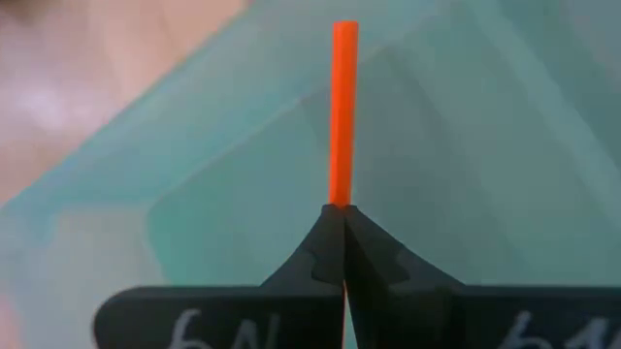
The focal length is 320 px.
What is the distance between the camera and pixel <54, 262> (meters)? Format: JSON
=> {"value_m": 0.23}
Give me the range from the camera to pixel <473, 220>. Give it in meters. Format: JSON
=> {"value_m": 0.13}
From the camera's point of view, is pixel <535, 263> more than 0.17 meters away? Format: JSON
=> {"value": false}
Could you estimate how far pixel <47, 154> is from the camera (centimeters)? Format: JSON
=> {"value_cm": 23}
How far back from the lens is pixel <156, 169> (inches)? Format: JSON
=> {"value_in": 8}
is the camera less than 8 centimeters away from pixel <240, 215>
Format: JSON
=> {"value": false}
